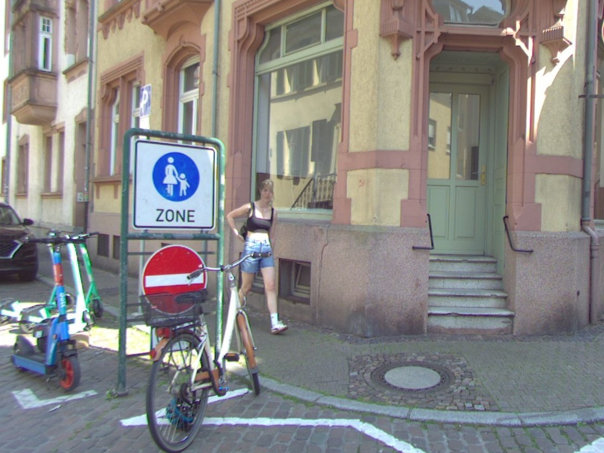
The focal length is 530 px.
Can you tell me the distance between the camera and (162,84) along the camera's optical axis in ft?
34.4

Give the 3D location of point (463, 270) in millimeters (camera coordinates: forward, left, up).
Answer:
(6322, -1985, -523)

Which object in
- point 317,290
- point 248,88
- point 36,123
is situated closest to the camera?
point 317,290

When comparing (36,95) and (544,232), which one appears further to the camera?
(36,95)

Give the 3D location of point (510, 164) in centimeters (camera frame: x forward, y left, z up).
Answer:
(598, -245, 69)

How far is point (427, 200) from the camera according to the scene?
19.2 feet

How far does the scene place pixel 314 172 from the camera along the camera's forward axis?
31.3 feet

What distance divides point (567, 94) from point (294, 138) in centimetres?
466

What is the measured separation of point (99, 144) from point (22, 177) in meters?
9.79

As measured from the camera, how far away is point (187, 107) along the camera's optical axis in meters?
10.6

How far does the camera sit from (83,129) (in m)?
14.9

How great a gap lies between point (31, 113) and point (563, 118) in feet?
50.5

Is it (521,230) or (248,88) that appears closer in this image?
(521,230)

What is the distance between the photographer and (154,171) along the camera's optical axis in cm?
469

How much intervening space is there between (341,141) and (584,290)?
326 cm

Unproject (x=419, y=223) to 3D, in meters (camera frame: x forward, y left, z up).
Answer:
(5.81, -1.32, 0.03)

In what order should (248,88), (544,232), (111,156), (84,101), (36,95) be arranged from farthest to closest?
(36,95)
(84,101)
(111,156)
(248,88)
(544,232)

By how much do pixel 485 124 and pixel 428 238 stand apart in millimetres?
2052

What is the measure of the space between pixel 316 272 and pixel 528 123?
3.00 meters

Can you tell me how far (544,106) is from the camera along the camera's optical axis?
5.70 metres

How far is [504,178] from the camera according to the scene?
628 centimetres

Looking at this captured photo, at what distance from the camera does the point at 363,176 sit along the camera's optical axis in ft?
19.7

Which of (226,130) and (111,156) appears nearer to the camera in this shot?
(226,130)
